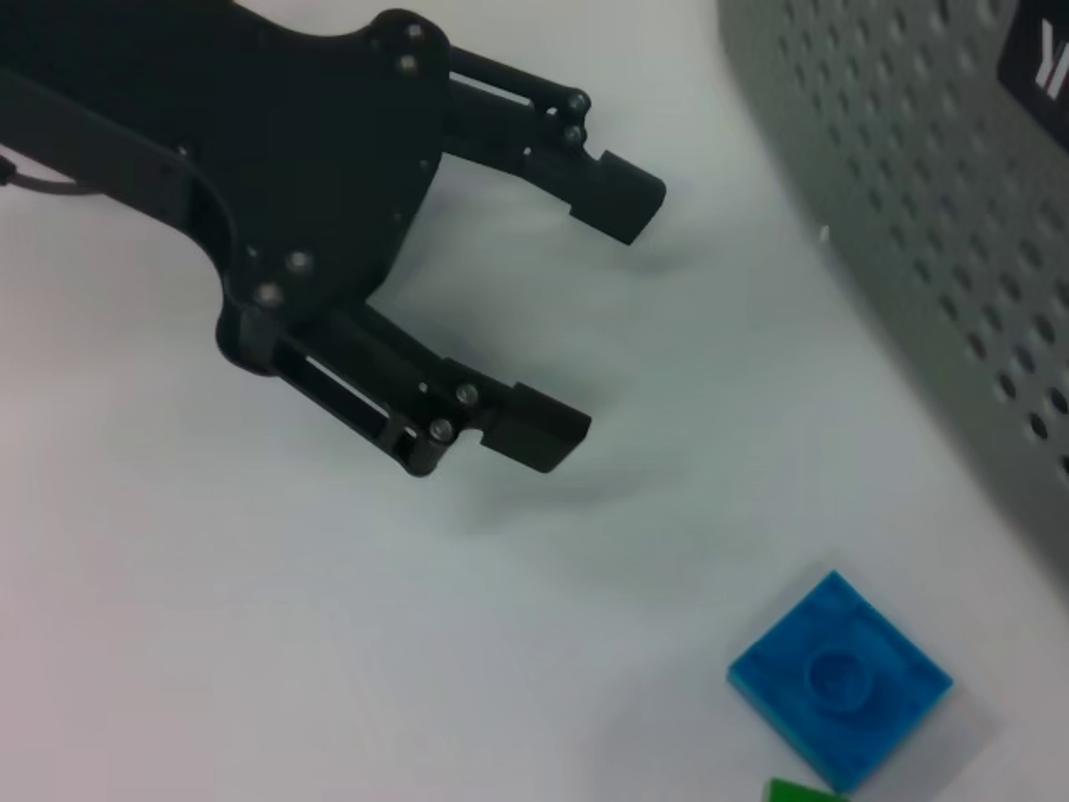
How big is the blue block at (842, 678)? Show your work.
Physical size: about 3.3 cm
Edges: (785, 736), (894, 627)
Size in the image = sqrt((894 - 785)^2 + (736 - 627)^2) = 154 px
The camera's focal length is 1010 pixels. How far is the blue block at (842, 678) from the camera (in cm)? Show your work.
Distance = focal length * physical size / size in the image = 1010 * 3.3 / 154 = 21.6 cm
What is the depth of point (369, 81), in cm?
17.2
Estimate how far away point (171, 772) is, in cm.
21.4
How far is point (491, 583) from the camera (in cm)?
22.8
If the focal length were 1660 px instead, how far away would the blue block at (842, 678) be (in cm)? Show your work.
Distance = focal length * physical size / size in the image = 1660 * 3.3 / 154 = 35.6 cm
